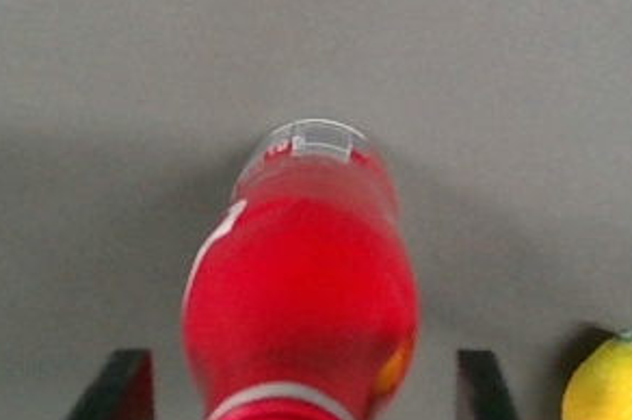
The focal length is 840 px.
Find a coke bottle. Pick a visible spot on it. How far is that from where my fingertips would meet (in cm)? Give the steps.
Where the fingertips would meet: at (293, 387), depth ≈ 15.5 cm
Coke bottle: at (299, 319), depth ≈ 14.9 cm
Forward = object depth - fingertip depth = 14.9 - 15.5 = -0.6 cm
Right of the fingertips ≈ 0.1 cm
Down from the fingertips ≈ -1.4 cm
Straight-line distance = √(forward² + right² + down²) = √((-0.6)² + 0.1² + (-1.4)²) = 1.5 cm
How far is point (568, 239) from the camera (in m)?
0.292
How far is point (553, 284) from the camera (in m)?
0.294
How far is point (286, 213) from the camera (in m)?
0.180
